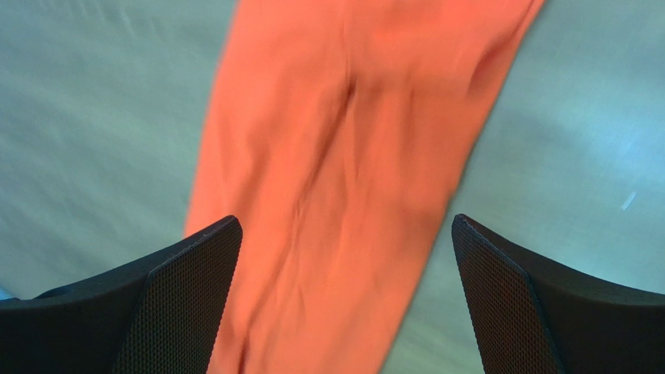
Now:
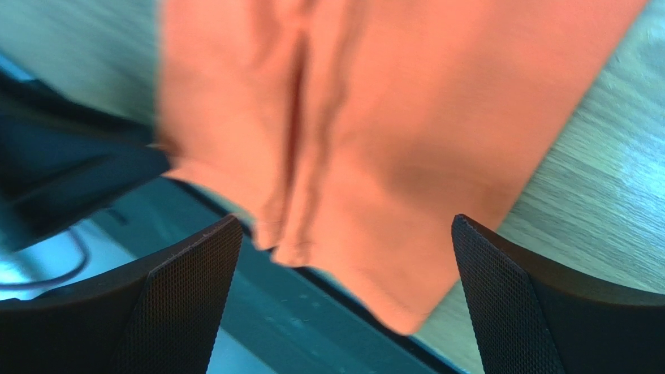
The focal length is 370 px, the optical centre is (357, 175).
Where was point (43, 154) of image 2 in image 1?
out of view
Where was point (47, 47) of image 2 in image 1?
hidden
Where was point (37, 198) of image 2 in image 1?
out of view
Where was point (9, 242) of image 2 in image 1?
moved
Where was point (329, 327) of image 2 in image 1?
out of view
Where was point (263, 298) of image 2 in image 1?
out of view
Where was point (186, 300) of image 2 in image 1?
on the gripper
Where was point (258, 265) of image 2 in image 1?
out of view
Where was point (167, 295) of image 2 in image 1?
on the gripper
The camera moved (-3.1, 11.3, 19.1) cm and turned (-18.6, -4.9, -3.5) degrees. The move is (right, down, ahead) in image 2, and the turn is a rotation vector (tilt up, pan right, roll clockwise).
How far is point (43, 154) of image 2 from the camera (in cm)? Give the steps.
Match in image 1: out of view, so can't triangulate
Estimated depth ≈ 18.3 cm
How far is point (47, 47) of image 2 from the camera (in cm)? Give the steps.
Match in image 1: hidden, so can't triangulate
Estimated depth ≈ 29.7 cm
